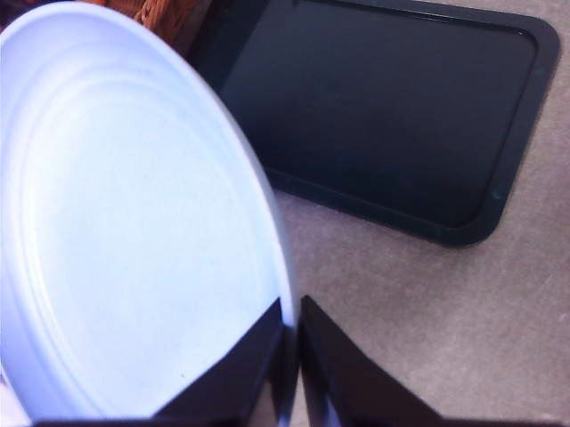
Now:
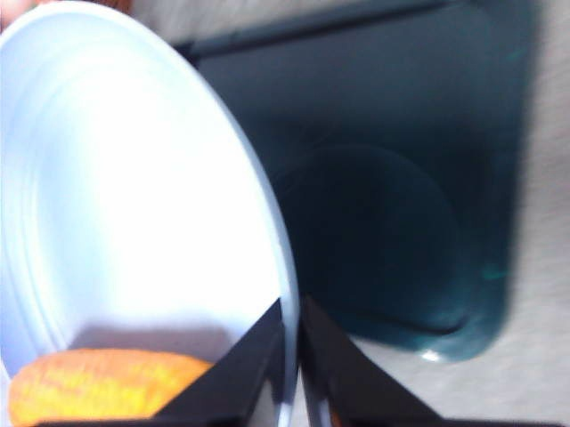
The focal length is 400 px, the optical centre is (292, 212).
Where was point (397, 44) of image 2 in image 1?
[470, 43]
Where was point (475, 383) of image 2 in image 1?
[463, 264]
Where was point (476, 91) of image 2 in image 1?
[514, 87]
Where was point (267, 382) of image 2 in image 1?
on the gripper
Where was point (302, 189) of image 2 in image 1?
[370, 117]
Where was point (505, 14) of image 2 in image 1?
[544, 48]
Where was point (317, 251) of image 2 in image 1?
[370, 162]
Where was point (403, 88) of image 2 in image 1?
[466, 71]
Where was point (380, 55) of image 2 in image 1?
[457, 46]
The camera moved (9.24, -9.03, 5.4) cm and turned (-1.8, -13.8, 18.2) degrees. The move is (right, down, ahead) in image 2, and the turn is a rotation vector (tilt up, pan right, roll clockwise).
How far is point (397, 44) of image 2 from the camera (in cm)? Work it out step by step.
Same point in image 1: (470, 43)
Lens distortion: small
Without the rotation = (470, 43) rotated by (1.8, 13.8, -18.2) degrees = (526, -67)
Shift in x = 526 - 397 = 129 px
Pixels from centre = 526 - 292 = 234 px
Depth = (focal length · move right - pixels from centre · move ahead) / shift = (400 · 9.24 - 234 · 5.4) / 129 = (3696 - 1263.6) / 129 = 2432.4 / 129 = 18.9 cm
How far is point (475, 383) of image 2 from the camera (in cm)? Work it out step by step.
Same point in image 1: (463, 264)
Lens distortion: small
Without the rotation = (463, 264) rotated by (1.8, 13.8, -18.2) degrees = (598, 177)
Shift in y = 177 - 383 = -206 px
Pixels from centre = 177 - 212 = -35 px
Depth = (focal length · move down - pixels from centre · move ahead) / shift = (400 · (-9.03) - (-35) · 5.4) / (-206) = (-3612 - (-189)) / (-206) = -3423 / (-206) = 16.6 cm
